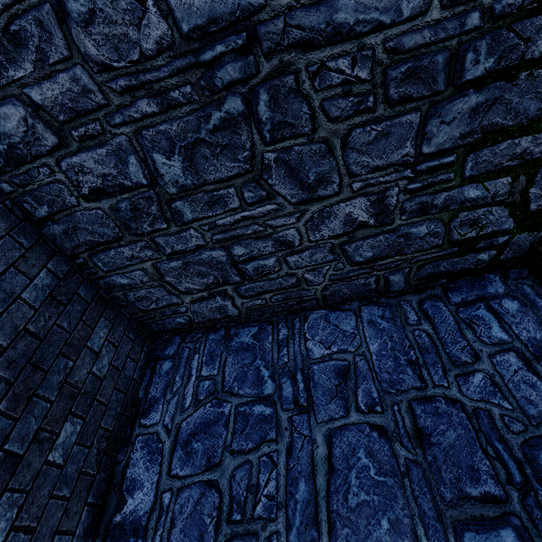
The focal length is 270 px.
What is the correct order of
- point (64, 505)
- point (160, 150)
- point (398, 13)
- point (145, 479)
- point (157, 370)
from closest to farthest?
point (398, 13), point (160, 150), point (64, 505), point (145, 479), point (157, 370)

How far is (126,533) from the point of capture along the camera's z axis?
2.28 meters

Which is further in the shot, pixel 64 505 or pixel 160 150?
pixel 64 505

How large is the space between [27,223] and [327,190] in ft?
8.74

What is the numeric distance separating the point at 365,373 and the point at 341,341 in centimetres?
41

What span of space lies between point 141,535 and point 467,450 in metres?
2.67

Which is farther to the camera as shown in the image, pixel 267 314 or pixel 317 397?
pixel 267 314

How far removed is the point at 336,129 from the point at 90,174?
195cm

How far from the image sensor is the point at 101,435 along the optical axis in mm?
2641

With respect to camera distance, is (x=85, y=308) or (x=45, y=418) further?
(x=85, y=308)

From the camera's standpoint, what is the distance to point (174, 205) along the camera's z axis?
7.77 feet

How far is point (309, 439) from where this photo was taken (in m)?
2.37

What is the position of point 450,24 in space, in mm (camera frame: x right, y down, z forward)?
(1061, -1455, 1598)

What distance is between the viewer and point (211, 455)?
8.24ft

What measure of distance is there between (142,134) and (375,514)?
10.5 ft

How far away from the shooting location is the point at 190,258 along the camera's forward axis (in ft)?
9.12

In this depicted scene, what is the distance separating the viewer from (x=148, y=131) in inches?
77.4

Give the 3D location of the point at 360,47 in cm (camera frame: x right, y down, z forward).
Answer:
(55, -137, 166)

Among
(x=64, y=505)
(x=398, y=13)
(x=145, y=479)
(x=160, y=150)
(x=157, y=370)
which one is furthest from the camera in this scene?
(x=157, y=370)

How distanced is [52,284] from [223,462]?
226cm

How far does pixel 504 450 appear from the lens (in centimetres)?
196

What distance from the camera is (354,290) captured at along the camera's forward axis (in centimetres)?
313

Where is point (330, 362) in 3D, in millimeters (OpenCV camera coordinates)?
(618, 952, 2807)
